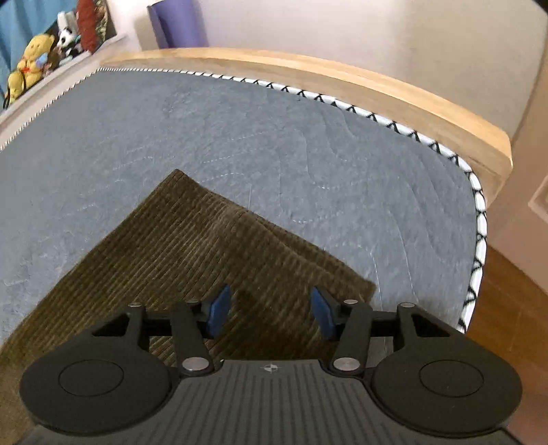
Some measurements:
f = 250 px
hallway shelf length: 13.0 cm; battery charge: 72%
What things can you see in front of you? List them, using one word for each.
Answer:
cloth, gripper, toys, cord, rail
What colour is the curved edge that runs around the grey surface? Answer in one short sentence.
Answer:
The curved edge is light tan.
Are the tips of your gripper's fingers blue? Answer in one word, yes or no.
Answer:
Yes
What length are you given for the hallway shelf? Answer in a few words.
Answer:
13.0 cm
From where this photo was taken, how far away is the spot at (485, 141) (meters)? Return JSON.
Answer:
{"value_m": 0.225}
